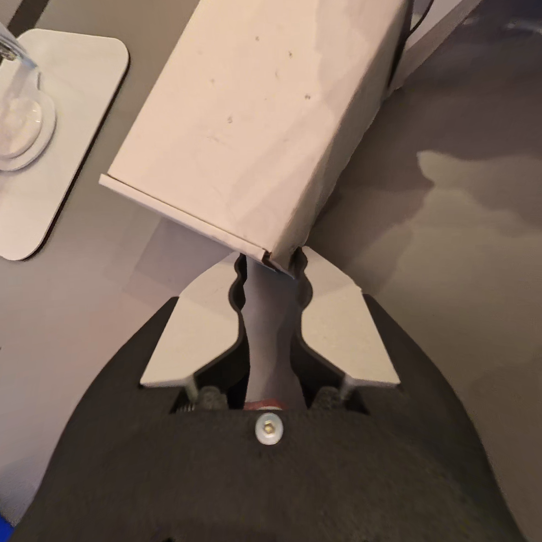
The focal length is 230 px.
### Measure how far the spot at pixel (56, 249) and the spot at pixel (277, 198) are from each other. Measure in centimeters.
21.1

### Along the viewing direction, how far away is the spot at pixel (296, 2) in centimeters?
11.1

### What's farther from the viewpoint: the spot at pixel (34, 10) or the spot at pixel (226, 161)?
spot at pixel (34, 10)

### Is it the case that the spot at pixel (56, 249) is closer to the camera than the spot at pixel (277, 198)?
No.

### What's the range from the camera to the spot at pixel (59, 34) in centimeters?
23.5

### Would you say the spot at pixel (70, 147) lies more than 10 cm from where the camera is?
Yes.

### How far is the spot at pixel (34, 10) to the spot at pixel (296, 2) in centimeters?
35.5

